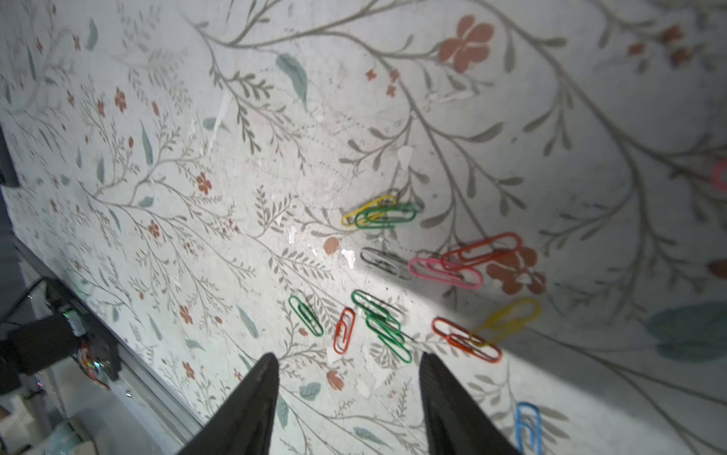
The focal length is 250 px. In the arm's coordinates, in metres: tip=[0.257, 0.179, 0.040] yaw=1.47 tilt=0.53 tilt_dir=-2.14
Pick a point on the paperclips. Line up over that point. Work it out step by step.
Paperclips: at (384, 326)
Going straight down, the gripper lands at: (386, 319)
Gap right in the picture ≈ -0.001 m
Gap up in the picture ≈ -0.004 m
Picture right, in the arm's axes = (cos(yaw), sin(yaw)) = (cos(1.47), sin(1.47)) = (0.101, 0.995)
Picture up, in the arm's axes = (-sin(yaw), cos(yaw)) = (-0.995, 0.101)
Move = gap right · picture right + gap up · picture up = -0.001 · (0.101, 0.995) + (-0.004) · (-0.995, 0.101) = (0.004, -0.001) m
Target = tip + move = (0.257, 0.179) + (0.004, -0.001) = (0.261, 0.178) m
Length of the move = √(0.004² + (-0.001)²) = 0.004 m
Lined up to begin with (within 0.02 m)? 0.004 < 0.02, so yes
